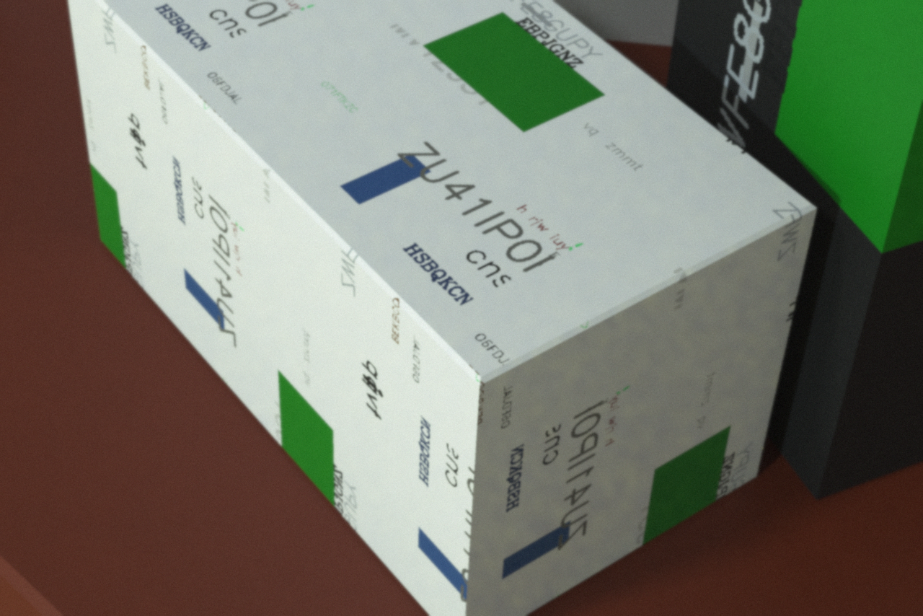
Estimate depth: pixel 99,82.
15.1 inches
Estimate depth: pixel 53,273.
16.5 inches
Estimate depth: pixel 117,412.
15.4 inches
Estimate depth: pixel 131,71.
14.4 inches
Estimate depth: pixel 742,63.
14.1 inches
Estimate depth: pixel 390,562.
14.2 inches
How far off is pixel 390,562 from pixel 99,82?
4.5 inches
Estimate the real-world distance between pixel 430,425 and pixel 53,273.
5.3 inches
